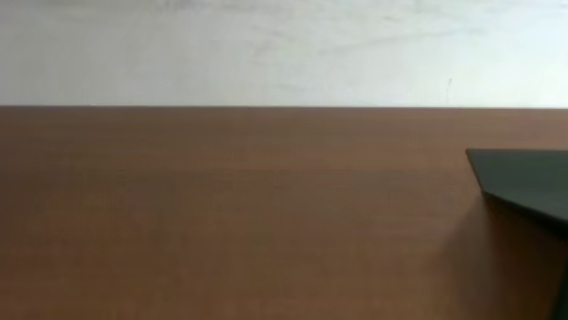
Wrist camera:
- Farther one, pixel (392,191) or pixel (458,274)?
1: pixel (458,274)
2: pixel (392,191)
- 2
- Estimate, in the real 3D scene, the distance from pixel (516,248) to pixel (181,245).
1: 10.1 inches
2: 18.8 inches
- 1
- From the camera, how far is pixel (263,96)?
1: 46.4 inches
2: 25.0 inches
3: 13.5 inches
- 2
- Where along the depth axis is pixel (477,236), counting from the camera?
1: 9.9 inches
2: 6.3 inches
3: 4.0 inches
4: 15.6 inches
- 4
- distance from camera to pixel (516,248)?
1: 8.7 inches
2: 14.9 inches
- 2
